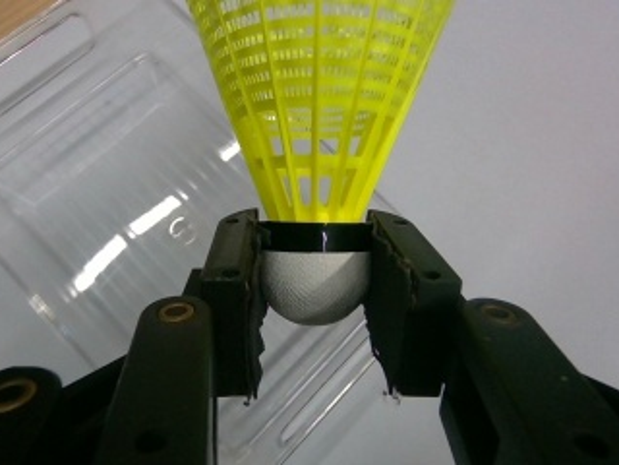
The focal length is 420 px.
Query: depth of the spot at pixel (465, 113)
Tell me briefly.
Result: Its depth is about 33.2 cm.
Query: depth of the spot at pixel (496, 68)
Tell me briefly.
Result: Its depth is about 34.7 cm.
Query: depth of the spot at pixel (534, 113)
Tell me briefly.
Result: Its depth is about 34.2 cm.
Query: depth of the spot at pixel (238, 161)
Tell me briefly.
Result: Its depth is about 29.4 cm.
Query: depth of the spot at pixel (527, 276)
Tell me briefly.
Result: Its depth is about 30.8 cm.
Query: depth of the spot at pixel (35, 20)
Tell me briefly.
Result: Its depth is about 29.3 cm.
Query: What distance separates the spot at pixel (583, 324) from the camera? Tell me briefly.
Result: The depth is 30.7 cm.
